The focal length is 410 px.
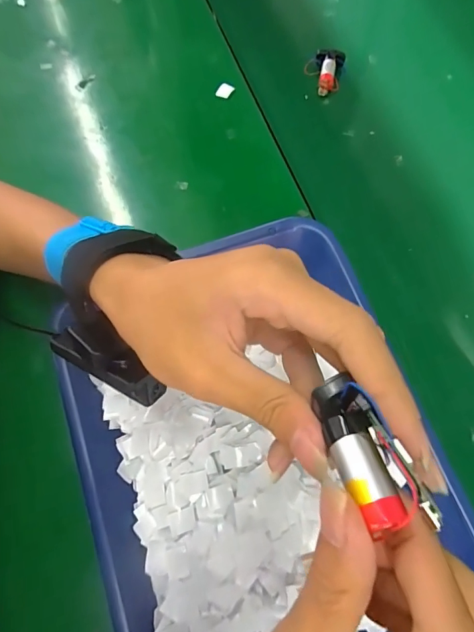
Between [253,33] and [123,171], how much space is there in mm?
547

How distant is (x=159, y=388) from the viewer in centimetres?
24.8

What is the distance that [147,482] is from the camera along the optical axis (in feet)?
1.063

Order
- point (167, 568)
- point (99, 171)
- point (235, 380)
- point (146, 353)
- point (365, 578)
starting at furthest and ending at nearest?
point (99, 171)
point (167, 568)
point (146, 353)
point (235, 380)
point (365, 578)

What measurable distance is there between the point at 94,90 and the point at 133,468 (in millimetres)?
398

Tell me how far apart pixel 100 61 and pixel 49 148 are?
133 millimetres

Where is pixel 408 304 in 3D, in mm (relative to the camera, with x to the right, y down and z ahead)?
(178, -12, 415)

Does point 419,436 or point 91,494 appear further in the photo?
point 91,494

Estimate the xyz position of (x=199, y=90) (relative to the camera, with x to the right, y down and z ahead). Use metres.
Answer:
(-0.041, -0.256, 0.459)

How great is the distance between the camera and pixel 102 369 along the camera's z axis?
9.26 inches

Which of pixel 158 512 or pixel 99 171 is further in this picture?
pixel 99 171

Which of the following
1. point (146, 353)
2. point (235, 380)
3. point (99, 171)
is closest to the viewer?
point (235, 380)

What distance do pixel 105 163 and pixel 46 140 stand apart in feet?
0.215

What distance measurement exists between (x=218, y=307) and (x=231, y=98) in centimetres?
38.1

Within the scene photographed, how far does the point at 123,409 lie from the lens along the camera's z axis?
1.085 ft

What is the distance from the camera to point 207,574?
299mm

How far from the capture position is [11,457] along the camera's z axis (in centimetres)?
36.3

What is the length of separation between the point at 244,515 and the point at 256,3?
32.83 inches

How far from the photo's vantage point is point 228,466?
0.323 m

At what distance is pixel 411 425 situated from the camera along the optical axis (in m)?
0.131

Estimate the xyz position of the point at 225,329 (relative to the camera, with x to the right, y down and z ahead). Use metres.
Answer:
(-0.004, 0.005, 0.164)

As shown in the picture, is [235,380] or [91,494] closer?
[235,380]

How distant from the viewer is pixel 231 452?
12.85 inches
